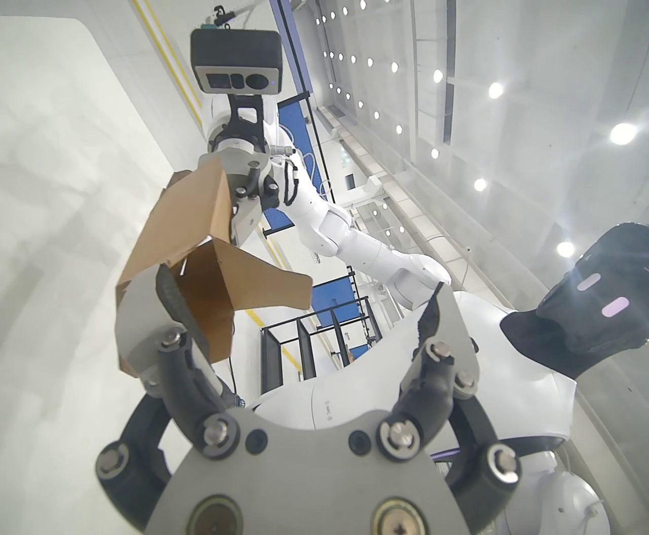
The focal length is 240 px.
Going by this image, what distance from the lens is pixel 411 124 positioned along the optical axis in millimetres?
4759

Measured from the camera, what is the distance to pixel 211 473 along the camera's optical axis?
51 millimetres

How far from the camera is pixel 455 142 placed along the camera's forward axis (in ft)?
13.101

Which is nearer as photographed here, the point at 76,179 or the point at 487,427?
the point at 487,427

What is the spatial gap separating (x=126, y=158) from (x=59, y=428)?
0.420m

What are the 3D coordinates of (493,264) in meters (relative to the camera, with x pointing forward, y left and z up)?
(4.173, -3.237, 0.126)

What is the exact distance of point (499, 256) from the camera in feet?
13.108

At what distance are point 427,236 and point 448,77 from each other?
2798 millimetres

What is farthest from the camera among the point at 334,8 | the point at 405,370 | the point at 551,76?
the point at 334,8

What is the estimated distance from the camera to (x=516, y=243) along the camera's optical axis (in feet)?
11.975

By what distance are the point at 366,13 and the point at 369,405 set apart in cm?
669.4

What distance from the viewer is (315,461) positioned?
0.053 meters

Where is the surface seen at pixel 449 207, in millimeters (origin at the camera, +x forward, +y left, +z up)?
(4635, -2712, 1250)

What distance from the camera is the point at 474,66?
310.1 cm

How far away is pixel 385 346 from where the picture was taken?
500 mm

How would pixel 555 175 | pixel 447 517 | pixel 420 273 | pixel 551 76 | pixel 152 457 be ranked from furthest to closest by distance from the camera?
pixel 555 175 → pixel 551 76 → pixel 420 273 → pixel 152 457 → pixel 447 517

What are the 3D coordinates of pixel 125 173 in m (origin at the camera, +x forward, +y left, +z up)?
(0.406, 0.321, 0.171)

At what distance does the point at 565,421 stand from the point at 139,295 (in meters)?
0.548

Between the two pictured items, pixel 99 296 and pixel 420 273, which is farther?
pixel 420 273

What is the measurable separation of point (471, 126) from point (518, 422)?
4.640m

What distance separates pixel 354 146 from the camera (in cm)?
611.1

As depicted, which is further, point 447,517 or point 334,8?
point 334,8

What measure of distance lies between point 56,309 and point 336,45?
23.887 ft
